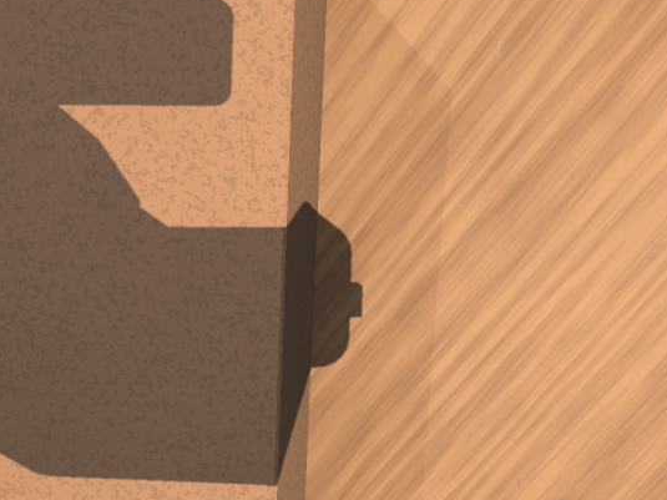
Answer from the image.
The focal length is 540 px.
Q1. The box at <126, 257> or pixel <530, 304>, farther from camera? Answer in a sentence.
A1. Between the box at <126, 257> and pixel <530, 304>, the object deeper in the scene is pixel <530, 304>.

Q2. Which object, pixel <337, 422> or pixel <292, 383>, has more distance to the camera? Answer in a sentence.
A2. Of the two, pixel <337, 422> and pixel <292, 383>, the farther is pixel <337, 422>.

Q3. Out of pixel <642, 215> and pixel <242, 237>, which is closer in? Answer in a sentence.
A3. Between pixel <642, 215> and pixel <242, 237>, the lens is nearest to pixel <242, 237>.

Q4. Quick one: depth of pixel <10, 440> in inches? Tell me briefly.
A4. The picture puts pixel <10, 440> at a depth of 6.1 in.

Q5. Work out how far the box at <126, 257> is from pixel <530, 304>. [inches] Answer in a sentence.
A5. distance from the box at <126, 257> to pixel <530, 304> is roughly 5.7 in

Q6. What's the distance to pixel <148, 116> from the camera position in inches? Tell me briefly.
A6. In camera coordinates, pixel <148, 116> has a depth of 5.6 in.

